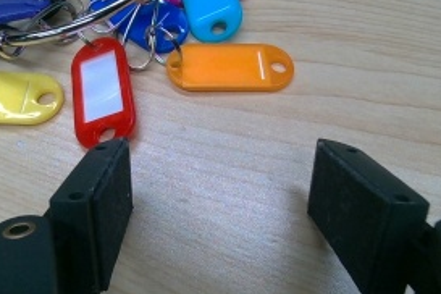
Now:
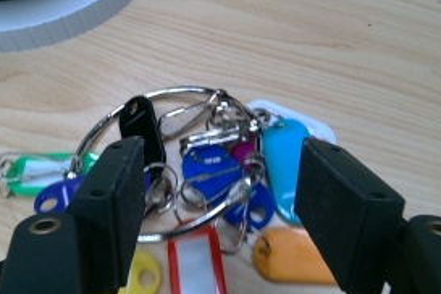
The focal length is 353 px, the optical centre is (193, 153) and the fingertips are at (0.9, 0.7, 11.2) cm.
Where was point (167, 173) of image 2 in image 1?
[72, 1]
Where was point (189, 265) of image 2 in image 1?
[93, 79]
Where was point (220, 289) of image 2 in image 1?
[126, 96]
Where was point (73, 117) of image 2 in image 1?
out of view
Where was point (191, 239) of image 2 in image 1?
[96, 58]
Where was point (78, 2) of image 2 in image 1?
out of view
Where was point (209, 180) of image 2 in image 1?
out of view
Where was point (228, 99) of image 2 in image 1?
out of view
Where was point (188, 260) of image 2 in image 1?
[92, 78]
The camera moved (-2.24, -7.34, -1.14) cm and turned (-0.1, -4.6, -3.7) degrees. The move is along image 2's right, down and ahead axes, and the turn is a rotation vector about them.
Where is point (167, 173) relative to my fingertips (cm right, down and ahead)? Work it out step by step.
Match in image 1: (72, 1)
Lens distortion: small
With the camera's turn undone = (72, 1) rotated by (0.1, 4.6, 3.7) degrees = (113, -3)
Shift in y = -3 - 173 = -176 px
Pixels from centre = -3 - 153 = -156 px
Depth = (focal length * move down - pixels from centre * move ahead) / shift = (353 * (-7.34) - (-156) * (-1.14)) / (-176) = (-2591.02 - 177.84) / (-176) = -2768.86 / (-176) = 15.7 cm
Right of the camera = (x - centre x) * depth / focal length = (167 - 193) * 15.7 / 353 = -1.2 cm
Down from the camera = (y - centre y) * depth / focal length = (173 - 153) * 15.7 / 353 = 0.9 cm
From the fingertips = (right, down, depth) - fingertips = (-1.2, 0.9, 15.7) - (0.9, 0.7, 11.2) = (-2.1, 0.2, 4.5) cm
Between the fingers? no
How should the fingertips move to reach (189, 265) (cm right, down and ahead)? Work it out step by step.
Match in image 1: (93, 79)
Lens distortion: small
With the camera's turn undone = (93, 79) rotated by (0.1, 4.6, 3.7) degrees = (128, 74)
Shift in y = 74 - 265 = -191 px
Pixels from centre = 74 - 153 = -79 px
Depth = (focal length * move down - pixels from centre * move ahead) / shift = (353 * (-7.34) - (-79) * (-1.14)) / (-191) = (-2591.02 - 90.06) / (-191) = -2681.08 / (-191) = 14.0 cm
Right of the camera = (x - centre x) * depth / focal length = (189 - 193) * 14.0 / 353 = -0.2 cm
Down from the camera = (y - centre y) * depth / focal length = (265 - 153) * 14.0 / 353 = 4.4 cm
From the fingertips = (right, down, depth) - fingertips = (-0.2, 4.4, 14.0) - (0.9, 0.7, 11.2) = (-1.1, 3.7, 2.8) cm
Between the fingers? no
